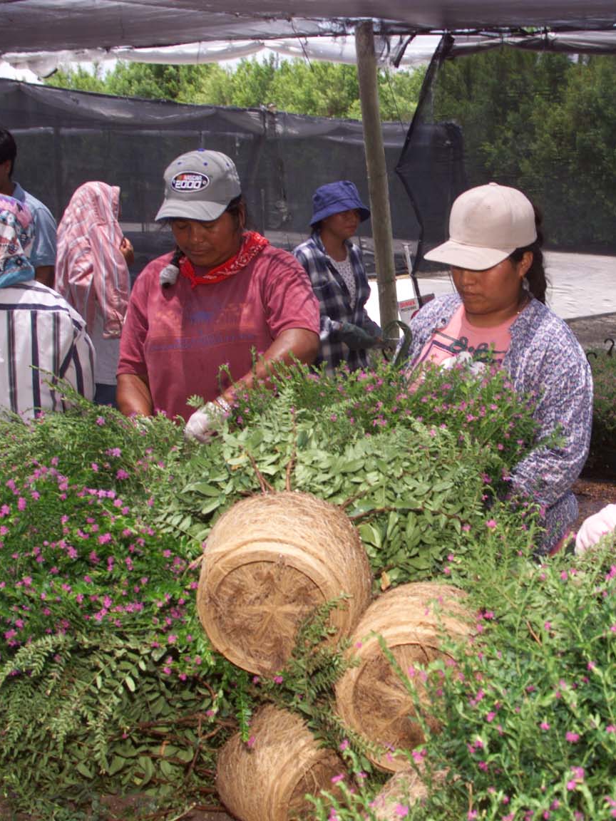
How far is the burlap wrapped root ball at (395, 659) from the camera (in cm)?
188.5
